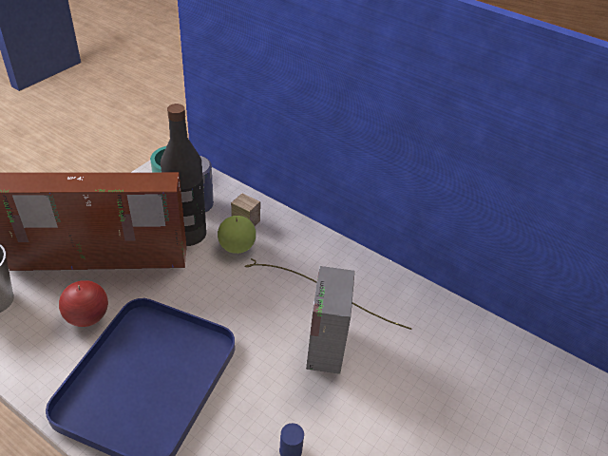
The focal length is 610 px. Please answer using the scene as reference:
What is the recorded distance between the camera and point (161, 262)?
3.835 feet

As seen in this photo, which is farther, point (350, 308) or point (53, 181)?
point (53, 181)

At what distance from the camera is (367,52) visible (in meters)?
1.080

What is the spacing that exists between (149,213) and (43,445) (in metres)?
0.959

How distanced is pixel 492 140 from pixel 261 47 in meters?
0.496

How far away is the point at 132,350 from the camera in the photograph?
3.405 feet

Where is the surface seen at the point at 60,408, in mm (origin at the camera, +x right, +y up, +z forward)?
(-383, -283, 952)

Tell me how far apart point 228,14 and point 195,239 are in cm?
45.9

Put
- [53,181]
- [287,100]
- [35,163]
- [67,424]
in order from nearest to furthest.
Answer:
[67,424]
[53,181]
[287,100]
[35,163]

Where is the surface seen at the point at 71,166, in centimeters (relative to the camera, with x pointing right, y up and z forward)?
(-97.0, 25.6, 253.2)

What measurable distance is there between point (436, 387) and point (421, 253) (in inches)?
13.00

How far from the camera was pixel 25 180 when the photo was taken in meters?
1.046

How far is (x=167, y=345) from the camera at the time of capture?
3.443 feet

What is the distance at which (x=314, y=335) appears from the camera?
3.175 feet

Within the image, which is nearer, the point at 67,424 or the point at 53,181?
the point at 67,424

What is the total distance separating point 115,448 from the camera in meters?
0.910

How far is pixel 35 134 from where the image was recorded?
267.8 cm

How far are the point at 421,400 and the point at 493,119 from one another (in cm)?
48.2

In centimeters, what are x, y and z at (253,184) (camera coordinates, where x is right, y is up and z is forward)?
(-12.4, 10.6, 148.0)

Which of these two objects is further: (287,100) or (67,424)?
(287,100)

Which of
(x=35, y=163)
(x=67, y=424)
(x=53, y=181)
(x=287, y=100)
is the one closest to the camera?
(x=67, y=424)

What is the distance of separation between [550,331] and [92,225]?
89.1 centimetres

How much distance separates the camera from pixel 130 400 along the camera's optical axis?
3.180 ft
